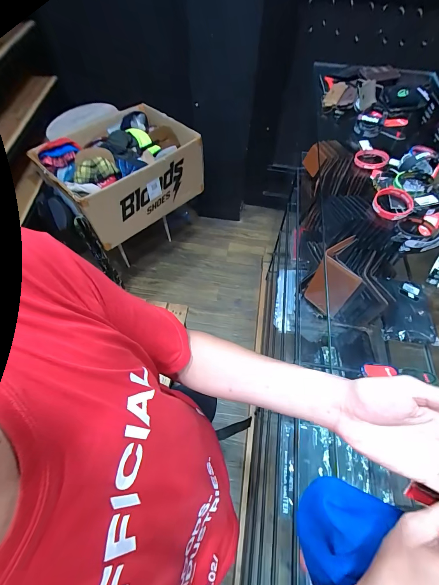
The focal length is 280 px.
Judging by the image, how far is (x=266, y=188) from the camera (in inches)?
78.93

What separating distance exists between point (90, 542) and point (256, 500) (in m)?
1.20

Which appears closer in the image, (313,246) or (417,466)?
(417,466)

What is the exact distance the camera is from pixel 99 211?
1266mm

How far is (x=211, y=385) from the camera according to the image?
1.258 ft

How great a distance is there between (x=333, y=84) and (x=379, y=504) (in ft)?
3.17

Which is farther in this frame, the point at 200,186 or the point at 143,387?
the point at 200,186

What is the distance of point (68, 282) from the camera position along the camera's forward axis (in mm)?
246

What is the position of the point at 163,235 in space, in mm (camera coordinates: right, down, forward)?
(-407, -415, 2019)

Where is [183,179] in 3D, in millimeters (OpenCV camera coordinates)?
(-191, -599, 1473)

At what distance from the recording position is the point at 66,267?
25.0 cm

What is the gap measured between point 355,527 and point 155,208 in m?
1.42

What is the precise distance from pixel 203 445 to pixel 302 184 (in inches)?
40.06

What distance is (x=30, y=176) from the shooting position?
133.7cm

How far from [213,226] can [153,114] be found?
887mm

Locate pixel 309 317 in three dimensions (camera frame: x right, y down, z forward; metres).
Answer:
(0.340, 0.096, 1.042)

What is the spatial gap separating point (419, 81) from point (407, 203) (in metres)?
0.58

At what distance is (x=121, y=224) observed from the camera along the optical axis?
1.36m

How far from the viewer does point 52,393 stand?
0.20 meters

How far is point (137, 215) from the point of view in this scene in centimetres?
137.3

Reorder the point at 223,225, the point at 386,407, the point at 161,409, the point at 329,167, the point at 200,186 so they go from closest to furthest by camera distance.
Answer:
the point at 386,407 → the point at 161,409 → the point at 329,167 → the point at 200,186 → the point at 223,225

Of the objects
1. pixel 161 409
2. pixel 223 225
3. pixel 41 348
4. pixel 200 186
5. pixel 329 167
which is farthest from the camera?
pixel 223 225

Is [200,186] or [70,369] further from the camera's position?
[200,186]
